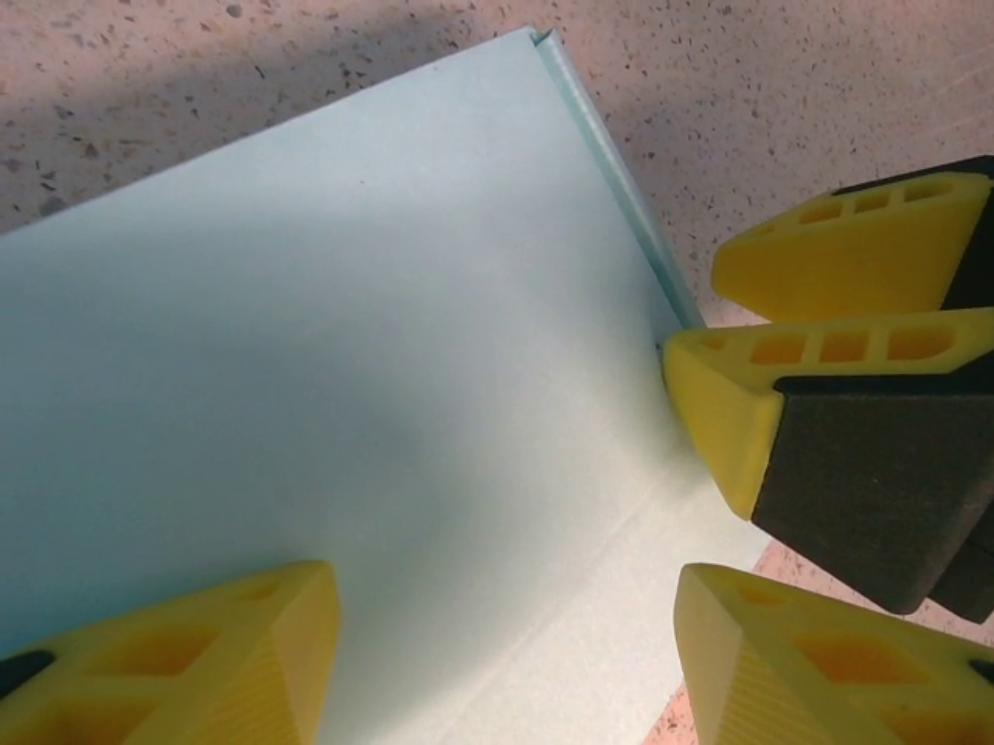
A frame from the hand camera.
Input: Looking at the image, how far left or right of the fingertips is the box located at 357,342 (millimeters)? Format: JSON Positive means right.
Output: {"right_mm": -25}
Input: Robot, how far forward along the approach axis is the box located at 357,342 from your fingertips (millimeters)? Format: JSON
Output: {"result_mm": 26}
